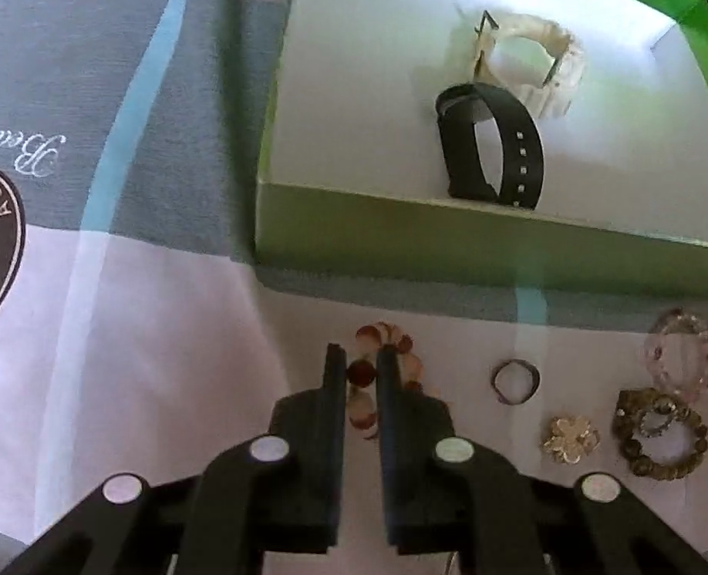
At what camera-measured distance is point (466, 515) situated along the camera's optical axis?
2.63 inches

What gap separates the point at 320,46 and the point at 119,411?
193 mm

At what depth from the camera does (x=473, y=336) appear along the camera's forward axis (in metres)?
0.195

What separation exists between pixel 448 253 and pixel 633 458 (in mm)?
145

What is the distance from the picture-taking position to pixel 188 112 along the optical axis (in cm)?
19.4

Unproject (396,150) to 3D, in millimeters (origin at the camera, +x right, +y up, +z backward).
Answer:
(19, 62, -211)

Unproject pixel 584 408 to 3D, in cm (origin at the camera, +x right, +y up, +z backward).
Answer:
(10.6, -5.8, -19.7)

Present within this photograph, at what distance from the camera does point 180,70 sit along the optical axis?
19.9 centimetres

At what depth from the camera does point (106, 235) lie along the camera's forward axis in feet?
0.569

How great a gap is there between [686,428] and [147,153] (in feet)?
0.997

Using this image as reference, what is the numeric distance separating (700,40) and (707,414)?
24.9 centimetres

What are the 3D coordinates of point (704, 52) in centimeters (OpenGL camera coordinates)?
(24.4, 15.4, -23.1)

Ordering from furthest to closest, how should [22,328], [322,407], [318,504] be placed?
[22,328], [322,407], [318,504]

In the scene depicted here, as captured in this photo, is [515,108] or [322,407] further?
[515,108]

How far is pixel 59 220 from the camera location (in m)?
0.171

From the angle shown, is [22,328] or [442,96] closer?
[22,328]

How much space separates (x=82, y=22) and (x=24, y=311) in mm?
158

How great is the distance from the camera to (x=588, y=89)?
0.828 ft

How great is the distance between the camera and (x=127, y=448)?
0.155m

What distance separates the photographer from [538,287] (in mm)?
203

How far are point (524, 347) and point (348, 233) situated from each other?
0.102 meters

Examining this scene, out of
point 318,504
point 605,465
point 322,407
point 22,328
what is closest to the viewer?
point 318,504

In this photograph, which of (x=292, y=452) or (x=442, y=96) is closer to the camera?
(x=292, y=452)
